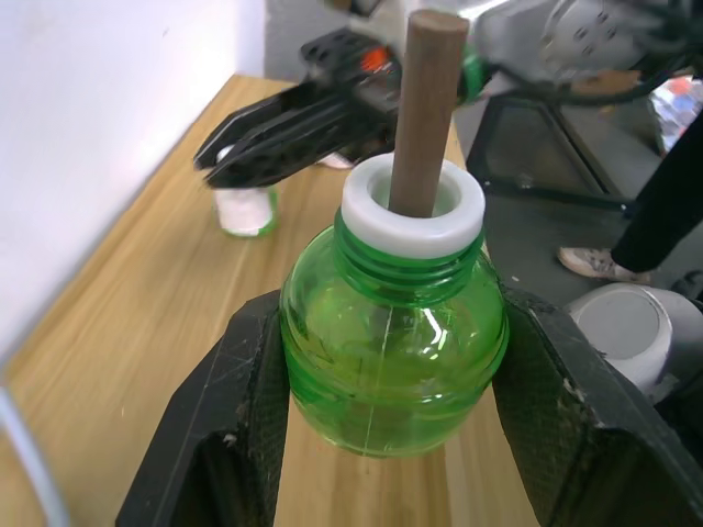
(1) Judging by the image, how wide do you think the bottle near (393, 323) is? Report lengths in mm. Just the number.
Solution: 40
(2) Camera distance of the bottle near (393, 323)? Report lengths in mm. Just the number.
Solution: 69
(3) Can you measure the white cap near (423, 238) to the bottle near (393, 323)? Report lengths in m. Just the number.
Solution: 0.016
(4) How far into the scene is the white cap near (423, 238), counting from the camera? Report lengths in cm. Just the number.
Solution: 6.0
